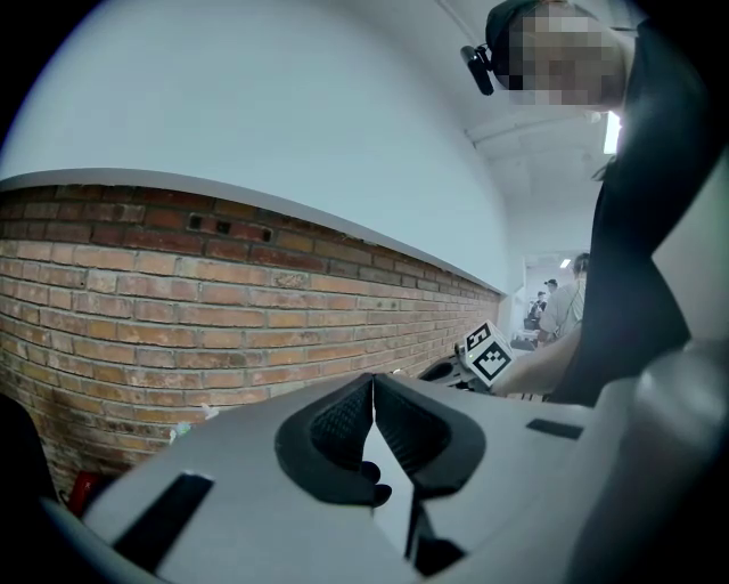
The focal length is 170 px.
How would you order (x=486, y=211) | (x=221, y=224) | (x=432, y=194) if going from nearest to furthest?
(x=221, y=224)
(x=432, y=194)
(x=486, y=211)

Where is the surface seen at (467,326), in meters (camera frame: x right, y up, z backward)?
(0.909, -0.328, -1.385)

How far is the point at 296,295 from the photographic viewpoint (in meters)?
0.497

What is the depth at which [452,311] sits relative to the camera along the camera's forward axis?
3.791 feet

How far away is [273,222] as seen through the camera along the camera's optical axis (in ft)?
1.453

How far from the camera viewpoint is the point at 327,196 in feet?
1.294

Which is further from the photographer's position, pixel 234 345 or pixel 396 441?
pixel 234 345

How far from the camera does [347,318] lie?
614mm

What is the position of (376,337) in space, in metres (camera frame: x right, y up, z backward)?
(0.046, -0.197, -0.703)

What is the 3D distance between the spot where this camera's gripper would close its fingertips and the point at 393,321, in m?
0.670

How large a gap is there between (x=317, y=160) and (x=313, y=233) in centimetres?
21.8

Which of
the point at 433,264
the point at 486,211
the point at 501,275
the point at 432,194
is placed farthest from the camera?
the point at 501,275

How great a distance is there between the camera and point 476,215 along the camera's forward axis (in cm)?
113.7

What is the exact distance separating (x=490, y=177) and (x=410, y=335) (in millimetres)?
2323

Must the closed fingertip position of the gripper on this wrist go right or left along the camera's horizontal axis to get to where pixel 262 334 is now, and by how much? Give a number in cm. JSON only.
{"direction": "left", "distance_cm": 29.8}

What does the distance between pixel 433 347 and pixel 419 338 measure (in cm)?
18.9

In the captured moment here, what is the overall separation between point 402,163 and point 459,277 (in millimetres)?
948

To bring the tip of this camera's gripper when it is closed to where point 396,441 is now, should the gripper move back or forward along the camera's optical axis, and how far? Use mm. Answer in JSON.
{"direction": "back", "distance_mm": 31}

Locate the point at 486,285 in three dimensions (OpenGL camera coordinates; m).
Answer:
(1.158, 0.042, -1.442)

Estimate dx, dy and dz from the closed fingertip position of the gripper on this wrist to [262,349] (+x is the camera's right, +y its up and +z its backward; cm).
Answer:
(-30.2, -11.7, -32.4)

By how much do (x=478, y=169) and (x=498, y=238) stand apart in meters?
0.819

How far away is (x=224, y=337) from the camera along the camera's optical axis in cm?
37.1

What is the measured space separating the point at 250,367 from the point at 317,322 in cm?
24.5

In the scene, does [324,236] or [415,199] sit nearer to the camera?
[324,236]

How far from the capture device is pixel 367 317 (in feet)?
2.198

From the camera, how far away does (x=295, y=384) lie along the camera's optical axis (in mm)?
490

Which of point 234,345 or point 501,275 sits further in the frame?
point 501,275
